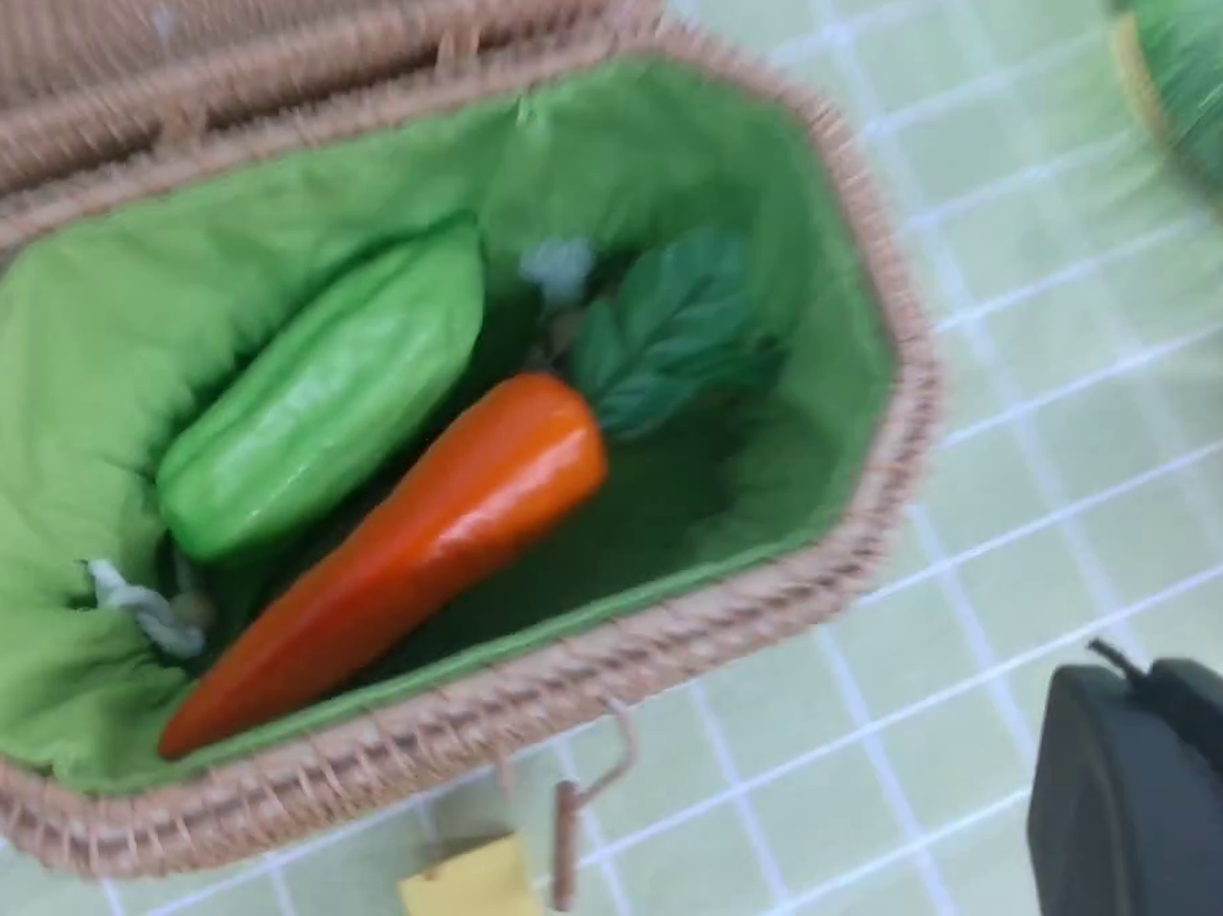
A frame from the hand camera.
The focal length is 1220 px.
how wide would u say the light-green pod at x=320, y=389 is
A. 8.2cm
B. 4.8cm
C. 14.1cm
B.
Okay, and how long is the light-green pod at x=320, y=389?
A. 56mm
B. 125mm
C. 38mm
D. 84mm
B.
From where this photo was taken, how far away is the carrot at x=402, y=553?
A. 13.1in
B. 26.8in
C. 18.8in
A.
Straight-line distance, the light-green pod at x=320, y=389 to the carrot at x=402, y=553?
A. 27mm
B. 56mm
B.
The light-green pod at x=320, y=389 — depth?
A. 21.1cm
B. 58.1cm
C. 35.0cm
C.
